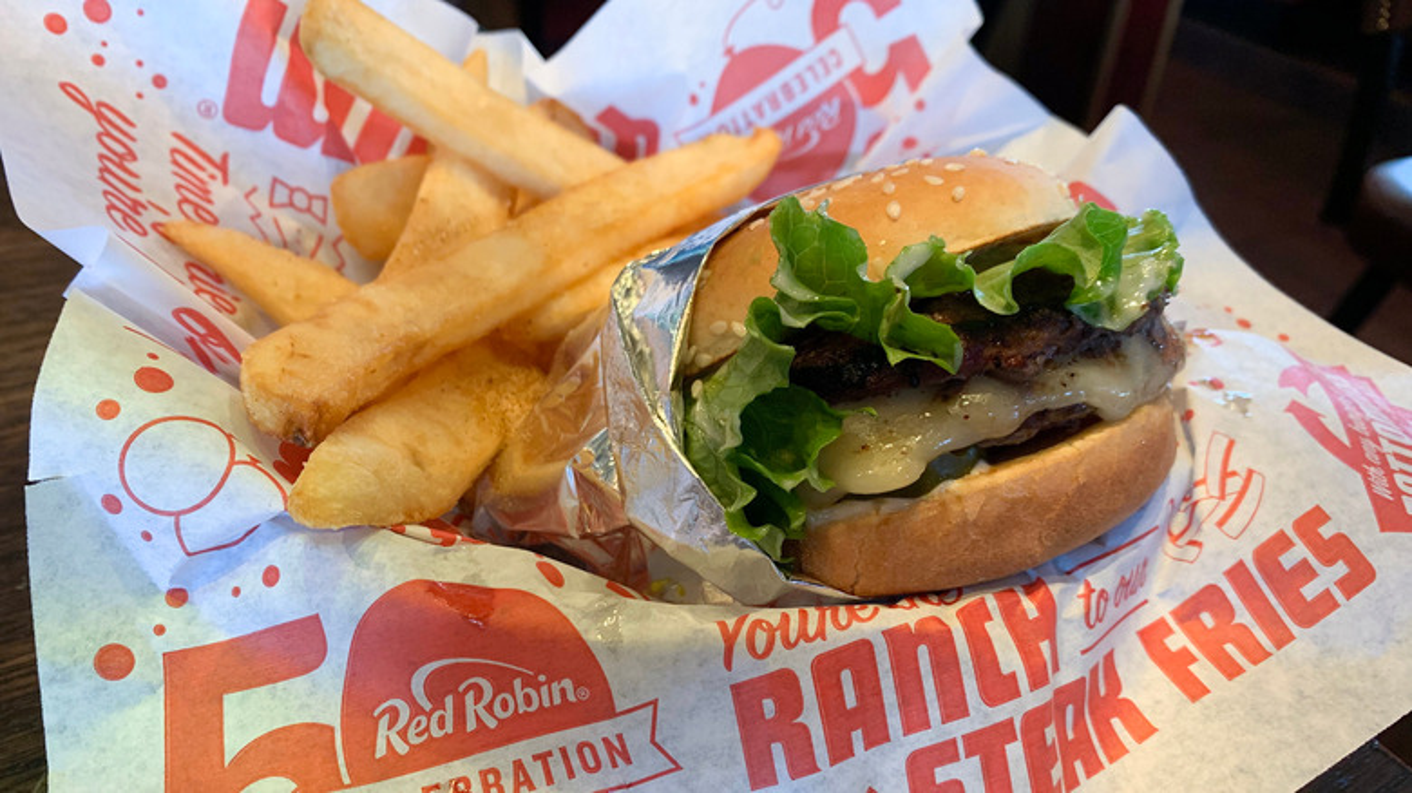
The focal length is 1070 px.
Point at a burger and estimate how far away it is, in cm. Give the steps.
Position in the image: (931, 375)
Opposite edges: (685, 422), (1173, 332)
Size in the image = sqrt((1173 - 685)**2 + (422 - 332)**2) = 496 px
Physical size ~ 9.4 cm
Distance from the camera = focal length * physical size / size in the image = 1070 * 9.4 / 496 = 20.3 cm
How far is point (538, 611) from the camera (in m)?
0.199
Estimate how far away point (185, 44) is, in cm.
25.7
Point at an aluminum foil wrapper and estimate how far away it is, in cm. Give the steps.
Position in the image: (632, 448)
Opposite edges: (625, 270), (643, 585)
Size in the image = sqrt((643 - 625)**2 + (585 - 270)**2) = 316 px
Physical size ~ 6.1 cm
Distance from the camera = focal length * physical size / size in the image = 1070 * 6.1 / 316 = 20.7 cm
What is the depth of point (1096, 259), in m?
0.192
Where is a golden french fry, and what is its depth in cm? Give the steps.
Position in the image: (484, 283)
Opposite edges: (248, 406), (773, 134)
Size in the image = sqrt((773 - 248)**2 + (406 - 134)**2) = 591 px
Physical size ~ 12.5 cm
Distance from the camera = focal length * physical size / size in the image = 1070 * 12.5 / 591 = 22.6 cm
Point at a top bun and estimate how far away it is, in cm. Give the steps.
Position in the image: (886, 230)
Opposite edges: (694, 299), (1045, 172)
Size in the image = sqrt((1045 - 694)**2 + (299 - 172)**2) = 373 px
Physical size ~ 7.3 cm
Distance from the camera = focal length * physical size / size in the image = 1070 * 7.3 / 373 = 20.9 cm
